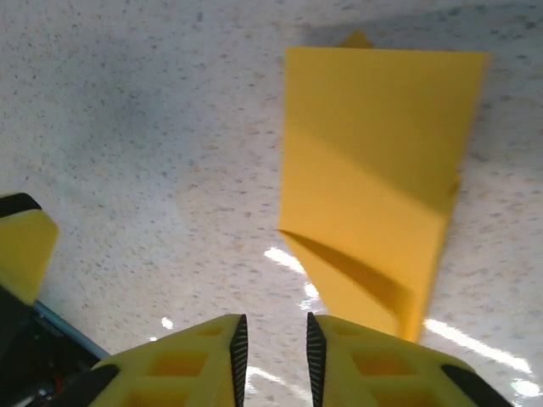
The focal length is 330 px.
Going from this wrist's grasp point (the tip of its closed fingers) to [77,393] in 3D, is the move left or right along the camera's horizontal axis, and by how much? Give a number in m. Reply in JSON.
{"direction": "left", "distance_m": 0.034}

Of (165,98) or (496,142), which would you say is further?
(165,98)

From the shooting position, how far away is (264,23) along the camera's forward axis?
183mm

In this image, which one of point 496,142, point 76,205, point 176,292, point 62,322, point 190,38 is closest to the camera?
point 496,142

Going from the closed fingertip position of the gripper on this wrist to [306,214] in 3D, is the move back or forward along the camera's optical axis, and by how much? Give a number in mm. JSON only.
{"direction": "forward", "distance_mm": 94}

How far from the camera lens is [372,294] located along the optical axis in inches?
6.68

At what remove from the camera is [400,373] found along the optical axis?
0.223 ft

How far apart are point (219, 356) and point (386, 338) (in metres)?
0.036

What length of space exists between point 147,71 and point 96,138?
0.078 metres

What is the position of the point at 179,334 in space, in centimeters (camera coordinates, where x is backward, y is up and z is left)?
(-7.5, -2.9, 2.1)

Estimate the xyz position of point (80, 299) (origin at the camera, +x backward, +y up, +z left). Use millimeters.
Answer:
(-322, -91, 189)

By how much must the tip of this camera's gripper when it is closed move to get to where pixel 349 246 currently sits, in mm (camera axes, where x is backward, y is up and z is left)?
(-82, 14, -39)

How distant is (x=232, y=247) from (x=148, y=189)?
0.270ft

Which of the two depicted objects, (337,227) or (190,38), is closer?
(337,227)

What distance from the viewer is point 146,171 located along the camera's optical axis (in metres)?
0.247

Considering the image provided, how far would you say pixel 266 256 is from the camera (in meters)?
0.212

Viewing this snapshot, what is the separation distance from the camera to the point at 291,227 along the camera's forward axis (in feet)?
0.647

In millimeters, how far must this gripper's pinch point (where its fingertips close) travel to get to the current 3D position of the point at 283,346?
139

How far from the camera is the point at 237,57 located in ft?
0.639

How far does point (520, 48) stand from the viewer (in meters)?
0.135

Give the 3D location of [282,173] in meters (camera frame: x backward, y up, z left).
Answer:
(-0.195, 0.020, -0.005)

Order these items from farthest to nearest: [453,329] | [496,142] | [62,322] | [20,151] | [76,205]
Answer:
[62,322]
[20,151]
[76,205]
[453,329]
[496,142]

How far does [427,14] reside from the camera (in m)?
0.148

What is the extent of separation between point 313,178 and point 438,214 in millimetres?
63

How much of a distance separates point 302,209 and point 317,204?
1.1 centimetres

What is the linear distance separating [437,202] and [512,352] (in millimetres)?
84

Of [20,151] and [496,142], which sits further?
[20,151]
